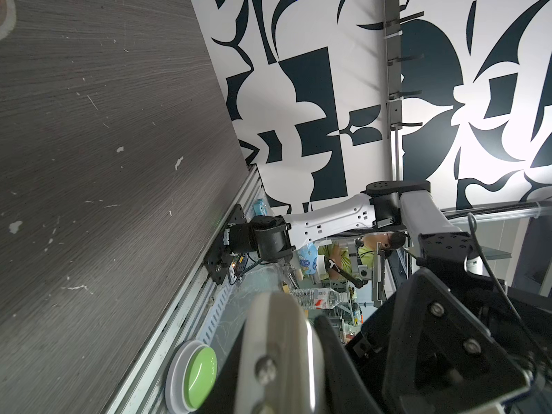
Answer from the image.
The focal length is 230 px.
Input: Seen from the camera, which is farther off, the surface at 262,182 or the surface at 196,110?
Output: The surface at 262,182
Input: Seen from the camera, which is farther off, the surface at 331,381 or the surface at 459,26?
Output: The surface at 459,26
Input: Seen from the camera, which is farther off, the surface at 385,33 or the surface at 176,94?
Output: The surface at 385,33
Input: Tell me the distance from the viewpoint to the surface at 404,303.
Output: 137 mm
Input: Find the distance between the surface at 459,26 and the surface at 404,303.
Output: 680 mm
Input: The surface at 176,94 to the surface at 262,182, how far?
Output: 421 mm
